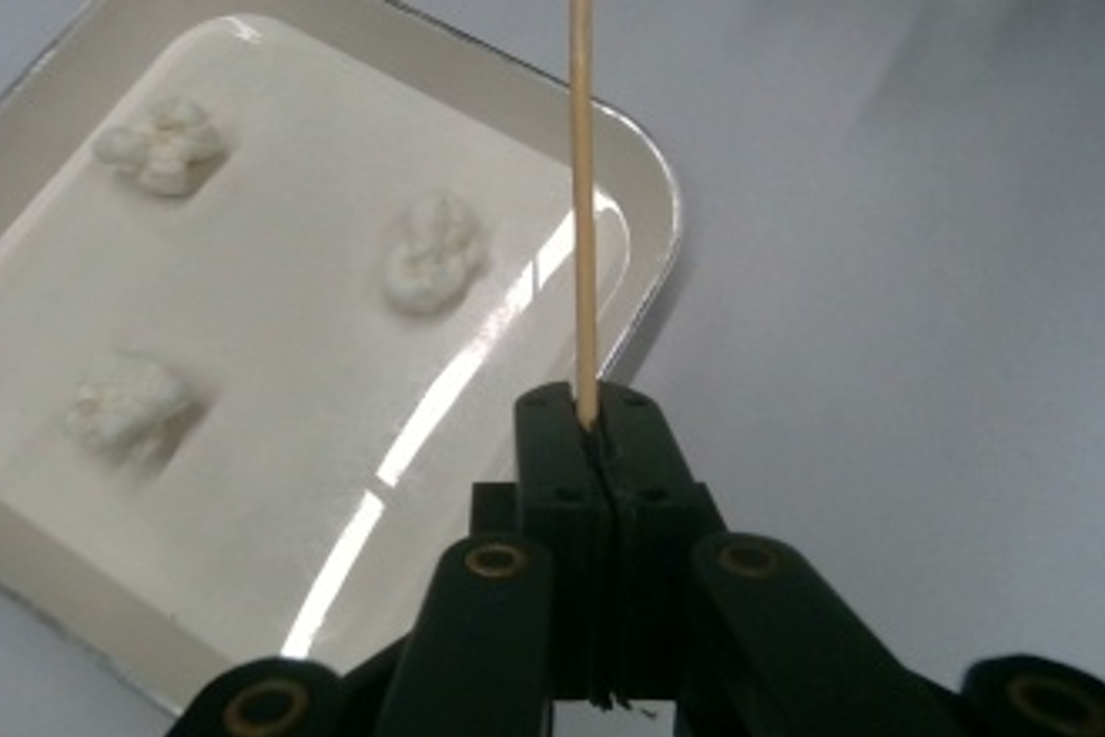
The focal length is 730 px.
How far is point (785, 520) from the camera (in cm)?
15.6
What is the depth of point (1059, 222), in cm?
17.3
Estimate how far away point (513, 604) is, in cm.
6.6
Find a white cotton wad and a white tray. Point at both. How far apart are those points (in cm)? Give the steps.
White cotton wad: at (433, 259), depth: about 16.0 cm
White tray: at (226, 557), depth: about 15.4 cm
Offset across the image: about 7.8 cm
Depth offset = 16.0 - 15.4 = 0.6 cm
Total distance = sqrt(offset across the image^2 + depth offset^2) = sqrt(7.8^2 + 0.6^2) = 7.8 cm
